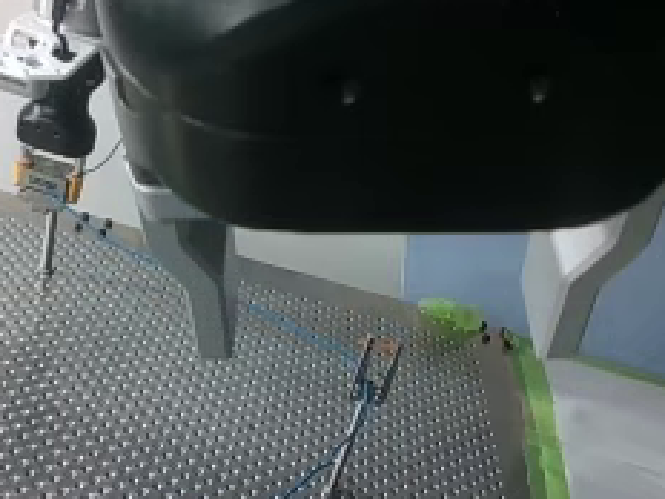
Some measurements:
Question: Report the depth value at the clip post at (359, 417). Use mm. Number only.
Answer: 733

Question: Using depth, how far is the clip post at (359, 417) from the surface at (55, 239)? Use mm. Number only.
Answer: 480

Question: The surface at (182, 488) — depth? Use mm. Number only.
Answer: 719

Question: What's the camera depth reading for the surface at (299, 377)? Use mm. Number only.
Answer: 914

